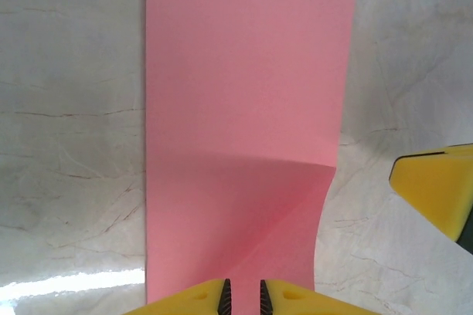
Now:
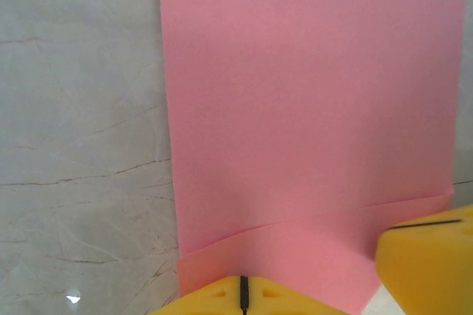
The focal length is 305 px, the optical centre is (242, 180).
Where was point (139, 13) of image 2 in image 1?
[130, 6]
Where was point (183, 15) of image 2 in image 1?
[159, 13]
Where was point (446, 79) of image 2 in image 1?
[317, 80]
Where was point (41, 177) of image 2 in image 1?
[49, 110]
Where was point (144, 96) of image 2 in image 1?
[129, 63]
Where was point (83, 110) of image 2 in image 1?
[85, 67]
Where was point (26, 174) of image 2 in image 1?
[38, 106]
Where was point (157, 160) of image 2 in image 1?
[134, 108]
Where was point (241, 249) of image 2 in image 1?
[187, 176]
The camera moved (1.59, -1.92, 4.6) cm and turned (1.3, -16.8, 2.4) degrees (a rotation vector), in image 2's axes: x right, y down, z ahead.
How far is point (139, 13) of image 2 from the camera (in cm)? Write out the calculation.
Match in image 1: (130, 6)
Lens distortion: small
Without the rotation = (130, 6) rotated by (-1.3, 16.8, -2.4) degrees = (218, 28)
Disparity in x = 218 − 139 = 79 px
Pixels from centre = 218 − 242 = -24 px
Depth = (focal length × move right − pixels from centre × move ahead) ÷ disparity = (305 × 1.59 − (-24) × 4.6) ÷ 79 = (484.95 − (-110.4)) ÷ 79 = 595.35 ÷ 79 = 7.5 cm
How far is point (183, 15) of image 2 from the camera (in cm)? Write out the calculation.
Match in image 1: (159, 13)
Lens distortion: small
Without the rotation = (159, 13) rotated by (-1.3, 16.8, -2.4) degrees = (244, 30)
Disparity in x = 244 − 183 = 61 px
Pixels from centre = 244 − 242 = 2 px
Depth = (focal length × move right − pixels from centre × move ahead) ÷ disparity = (305 × 1.59 − 2 × 4.6) ÷ 61 = (484.95 − 9.2) ÷ 61 = 475.75 ÷ 61 = 7.8 cm
